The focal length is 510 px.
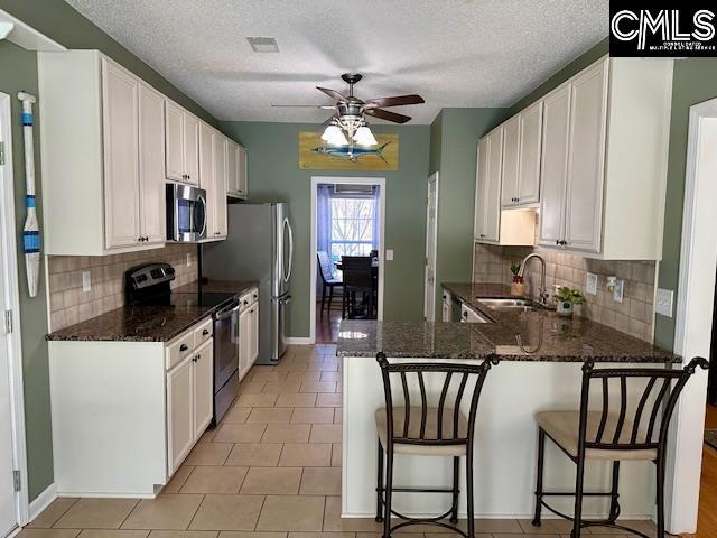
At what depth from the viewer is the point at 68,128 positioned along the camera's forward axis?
2506 mm

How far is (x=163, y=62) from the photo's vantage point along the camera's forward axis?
3666mm

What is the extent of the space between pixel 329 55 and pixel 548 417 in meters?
2.60

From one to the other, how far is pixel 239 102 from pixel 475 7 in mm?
2812

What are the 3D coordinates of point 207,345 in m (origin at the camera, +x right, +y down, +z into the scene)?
(-1.01, 0.51, 3.41)

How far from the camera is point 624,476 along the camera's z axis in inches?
99.5

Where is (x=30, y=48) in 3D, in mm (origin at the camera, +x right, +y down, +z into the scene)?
(-1537, -1033, 2393)

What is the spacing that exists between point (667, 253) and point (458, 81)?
221 centimetres

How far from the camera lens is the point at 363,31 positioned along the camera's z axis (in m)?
3.01

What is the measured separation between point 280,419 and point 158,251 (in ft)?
5.54

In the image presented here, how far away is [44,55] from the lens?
2479 millimetres

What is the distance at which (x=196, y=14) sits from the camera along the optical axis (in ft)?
9.18

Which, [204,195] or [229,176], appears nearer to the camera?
[204,195]

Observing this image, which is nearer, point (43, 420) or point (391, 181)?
point (43, 420)

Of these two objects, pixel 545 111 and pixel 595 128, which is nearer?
pixel 595 128

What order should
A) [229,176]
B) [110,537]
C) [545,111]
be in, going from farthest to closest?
[229,176], [545,111], [110,537]

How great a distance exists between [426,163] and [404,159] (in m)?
0.25

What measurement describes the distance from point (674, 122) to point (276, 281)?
3714mm

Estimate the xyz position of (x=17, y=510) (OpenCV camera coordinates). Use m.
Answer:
(-1.59, 1.13, 2.38)

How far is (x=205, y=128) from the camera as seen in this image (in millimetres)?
4211

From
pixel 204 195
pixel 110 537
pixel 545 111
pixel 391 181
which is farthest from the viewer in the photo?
pixel 391 181

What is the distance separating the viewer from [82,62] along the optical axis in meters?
2.48

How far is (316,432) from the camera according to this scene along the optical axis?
11.7 feet
